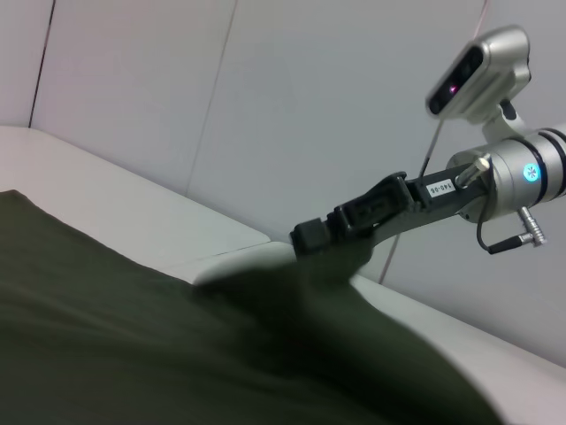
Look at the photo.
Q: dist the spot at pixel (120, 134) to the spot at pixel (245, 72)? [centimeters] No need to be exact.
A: 28 centimeters
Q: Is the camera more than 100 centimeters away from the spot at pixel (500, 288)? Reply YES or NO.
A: NO
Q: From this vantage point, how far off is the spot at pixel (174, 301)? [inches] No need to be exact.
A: 21 inches
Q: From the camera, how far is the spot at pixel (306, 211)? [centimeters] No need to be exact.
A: 86 centimeters
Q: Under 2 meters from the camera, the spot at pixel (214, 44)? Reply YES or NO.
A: YES
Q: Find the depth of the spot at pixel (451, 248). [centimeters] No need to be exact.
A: 77 centimeters
